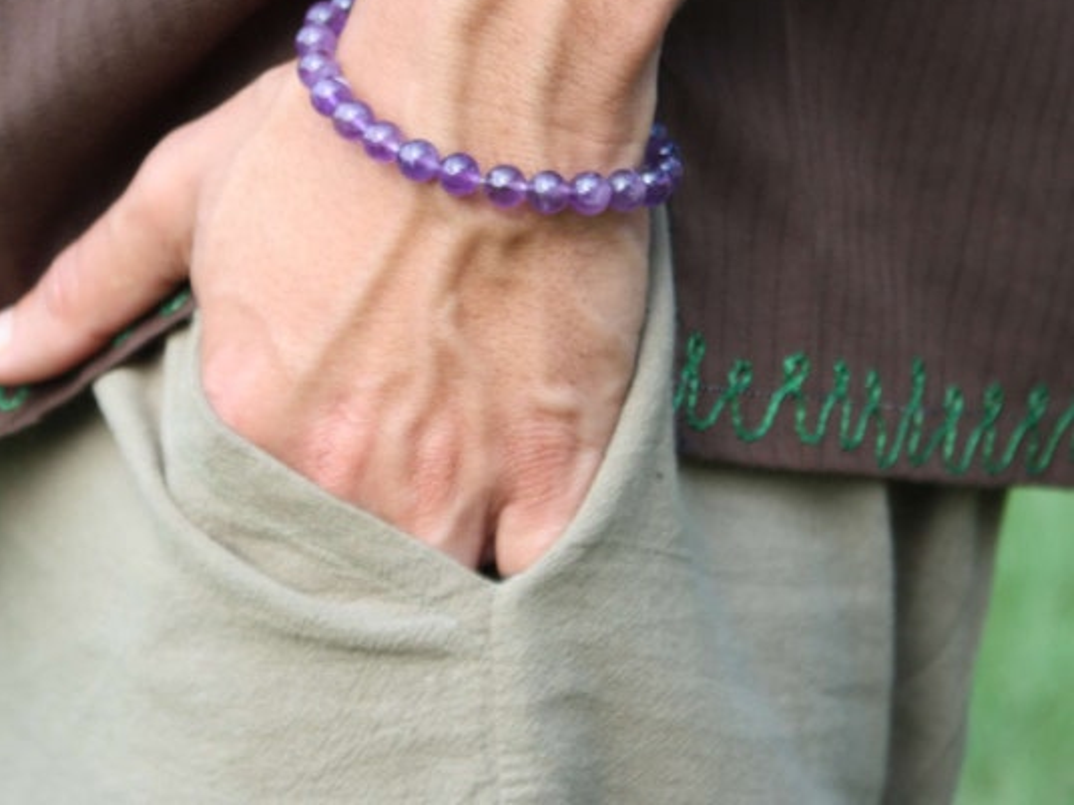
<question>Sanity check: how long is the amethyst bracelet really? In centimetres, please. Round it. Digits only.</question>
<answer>7</answer>
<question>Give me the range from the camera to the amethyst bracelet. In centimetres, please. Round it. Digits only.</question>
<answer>60</answer>
